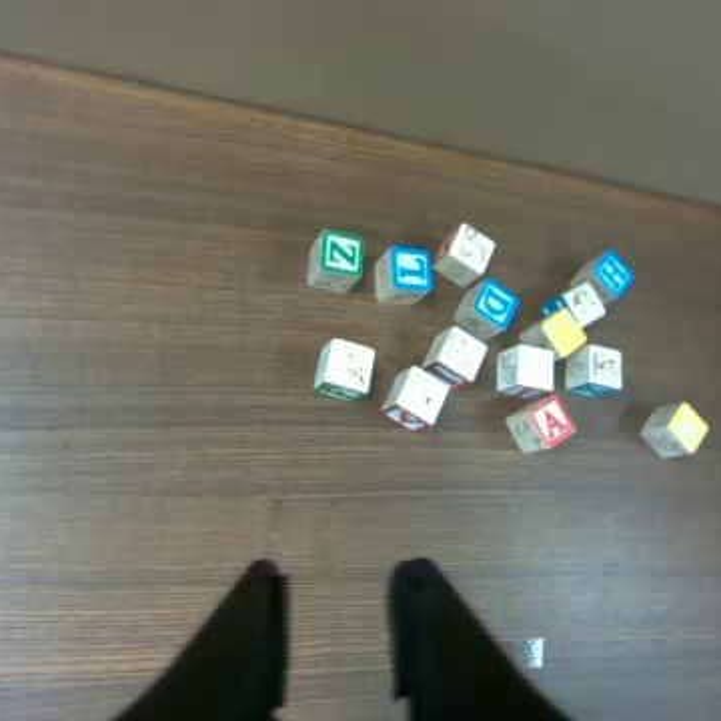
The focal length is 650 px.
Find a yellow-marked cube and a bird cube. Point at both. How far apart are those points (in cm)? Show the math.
Yellow-marked cube: at (553, 333), depth ≈ 47.7 cm
Bird cube: at (673, 431), depth ≈ 49.2 cm
Offset across the image ≈ 12.2 cm
Depth offset = 49.2 - 47.7 = 1.5 cm
Total distance = √(offset across the image² + depth offset²) = √(12.2² + 1.5²) = 12.3 cm
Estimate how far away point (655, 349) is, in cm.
55.0
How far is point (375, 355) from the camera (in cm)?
46.1
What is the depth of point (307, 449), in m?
0.427
